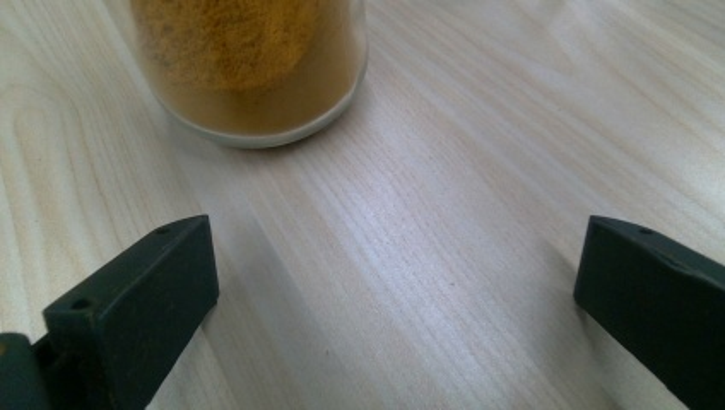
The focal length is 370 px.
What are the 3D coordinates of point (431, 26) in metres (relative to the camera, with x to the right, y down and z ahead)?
(0.034, -0.086, 0.179)

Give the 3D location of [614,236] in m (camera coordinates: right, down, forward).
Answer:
(0.054, 0.007, 0.079)

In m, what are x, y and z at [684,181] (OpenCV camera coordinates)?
(0.122, -0.009, 0.140)

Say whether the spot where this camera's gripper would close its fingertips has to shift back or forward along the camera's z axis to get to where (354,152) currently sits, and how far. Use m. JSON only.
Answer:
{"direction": "forward", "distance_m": 0.034}

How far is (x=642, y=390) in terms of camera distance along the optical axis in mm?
107

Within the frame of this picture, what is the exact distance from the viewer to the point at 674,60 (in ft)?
0.55

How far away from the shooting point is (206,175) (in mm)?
142

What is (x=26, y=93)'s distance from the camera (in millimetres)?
160

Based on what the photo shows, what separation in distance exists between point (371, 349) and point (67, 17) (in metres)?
0.21

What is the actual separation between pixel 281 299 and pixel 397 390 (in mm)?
45

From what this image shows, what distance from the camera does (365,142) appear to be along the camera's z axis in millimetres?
148

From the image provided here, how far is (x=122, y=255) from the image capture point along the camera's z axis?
0.07 m

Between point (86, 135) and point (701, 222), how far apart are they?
9.33 inches

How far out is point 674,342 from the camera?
6.9cm

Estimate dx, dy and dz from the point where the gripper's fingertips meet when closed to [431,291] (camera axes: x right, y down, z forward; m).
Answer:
(0.014, 0.022, 0.009)

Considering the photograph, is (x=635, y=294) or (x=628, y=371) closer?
(x=635, y=294)

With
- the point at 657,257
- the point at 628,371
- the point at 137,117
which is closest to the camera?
the point at 657,257

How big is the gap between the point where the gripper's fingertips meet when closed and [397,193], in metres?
0.03

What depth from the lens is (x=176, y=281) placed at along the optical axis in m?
0.07

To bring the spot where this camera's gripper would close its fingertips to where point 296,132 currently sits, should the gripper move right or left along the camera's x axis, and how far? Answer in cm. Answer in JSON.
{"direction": "left", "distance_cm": 3.3}

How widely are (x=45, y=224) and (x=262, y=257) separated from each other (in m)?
0.08

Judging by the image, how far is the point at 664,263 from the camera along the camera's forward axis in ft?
0.22

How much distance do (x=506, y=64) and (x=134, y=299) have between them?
168 millimetres

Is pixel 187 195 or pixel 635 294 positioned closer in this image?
pixel 635 294

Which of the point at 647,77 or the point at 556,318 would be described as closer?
the point at 556,318

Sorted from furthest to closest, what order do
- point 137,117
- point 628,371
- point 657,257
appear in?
point 137,117 → point 628,371 → point 657,257
